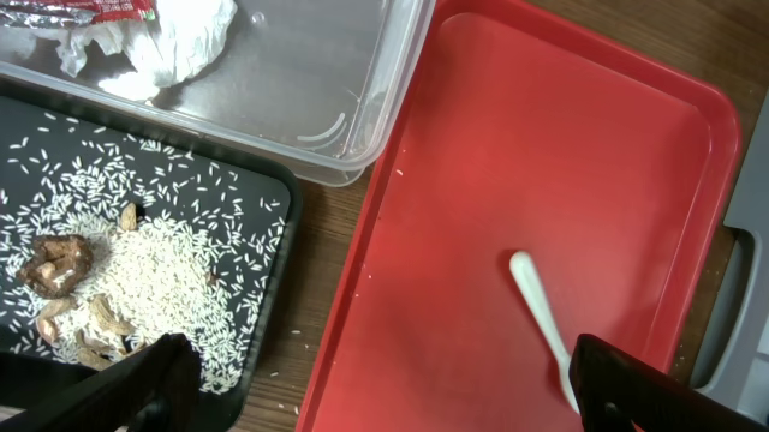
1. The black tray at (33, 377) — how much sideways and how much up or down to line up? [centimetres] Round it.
23cm to the left / 14cm down
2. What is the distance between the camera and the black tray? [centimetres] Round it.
26cm
